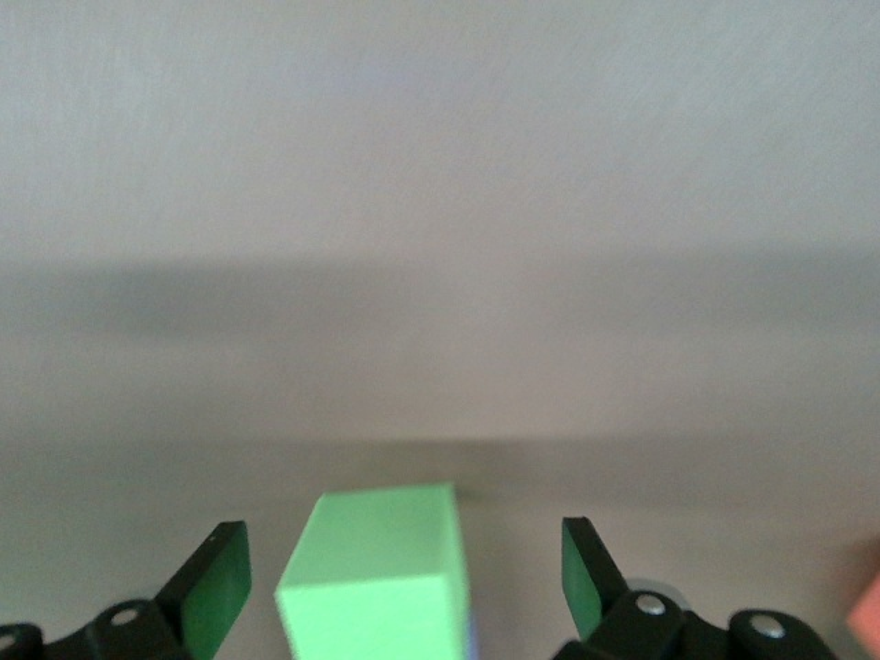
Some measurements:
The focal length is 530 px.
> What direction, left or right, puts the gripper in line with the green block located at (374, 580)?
left
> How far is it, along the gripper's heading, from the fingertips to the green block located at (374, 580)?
8 mm
